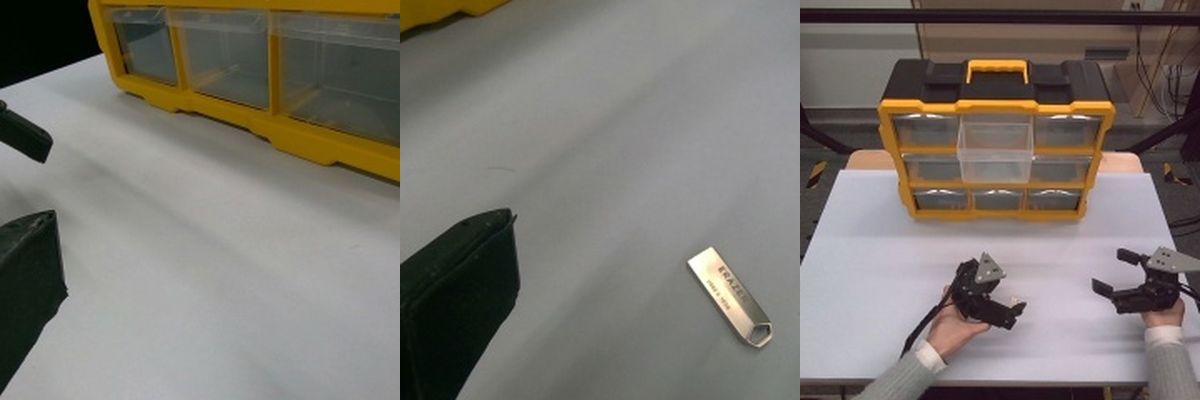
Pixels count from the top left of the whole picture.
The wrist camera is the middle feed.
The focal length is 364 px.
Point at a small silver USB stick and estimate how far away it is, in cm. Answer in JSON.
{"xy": [728, 295], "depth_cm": 13.0}
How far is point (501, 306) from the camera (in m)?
0.08
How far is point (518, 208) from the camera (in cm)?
14.6
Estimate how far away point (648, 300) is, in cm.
13.0
